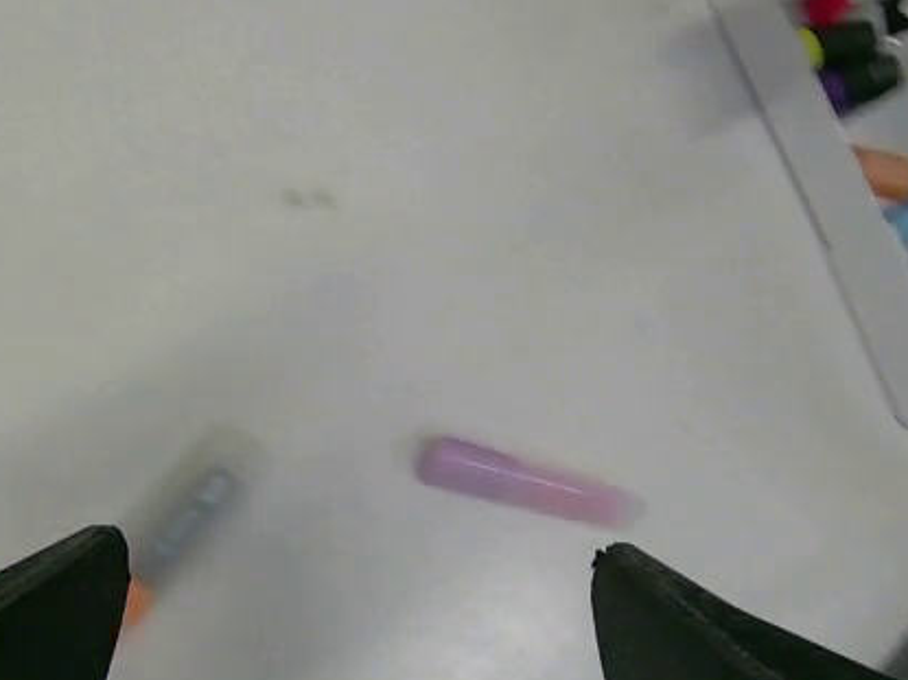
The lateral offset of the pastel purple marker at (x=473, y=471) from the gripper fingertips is 0.042 meters to the right.
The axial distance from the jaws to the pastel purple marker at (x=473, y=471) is 0.157 meters.
